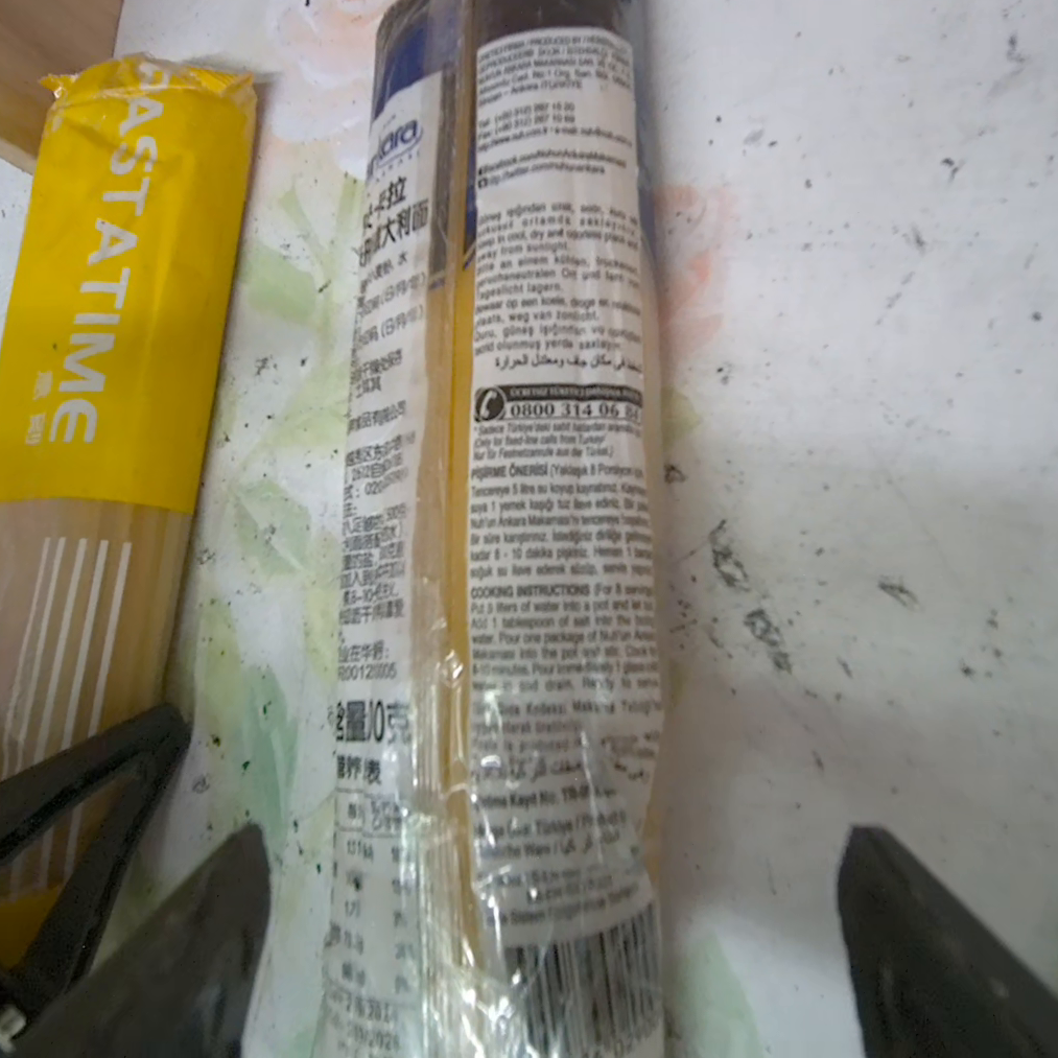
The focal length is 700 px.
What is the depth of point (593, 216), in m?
0.152
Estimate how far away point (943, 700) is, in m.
0.132
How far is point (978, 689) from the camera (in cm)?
13.0
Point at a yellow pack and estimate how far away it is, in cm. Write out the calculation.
Pixel: (147, 146)
Opposite edges: (84, 498), (157, 60)
Apparent span = √((157 - 84)² + (498 - 60)²) = 444 px
Actual span ≈ 14.1 cm
Depth = focal length · actual span / apparent span = 700 · 14.1 / 444 = 22.2 cm
